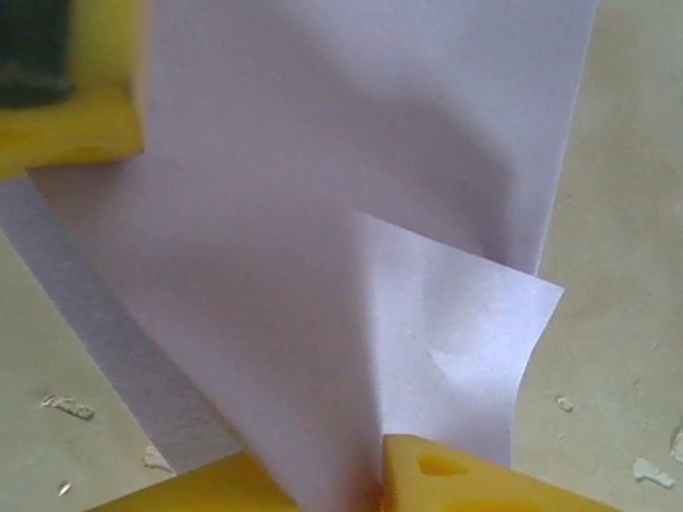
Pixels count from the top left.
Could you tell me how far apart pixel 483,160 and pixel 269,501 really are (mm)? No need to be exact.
about 68 millimeters
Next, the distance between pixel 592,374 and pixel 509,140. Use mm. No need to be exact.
about 48 millimeters
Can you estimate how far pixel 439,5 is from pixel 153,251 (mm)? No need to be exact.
about 63 millimeters
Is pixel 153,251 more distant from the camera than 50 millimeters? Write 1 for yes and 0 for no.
1
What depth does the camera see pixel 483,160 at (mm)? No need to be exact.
about 111 millimeters
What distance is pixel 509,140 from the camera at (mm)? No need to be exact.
about 113 millimeters
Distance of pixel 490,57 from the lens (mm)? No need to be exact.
about 111 millimeters
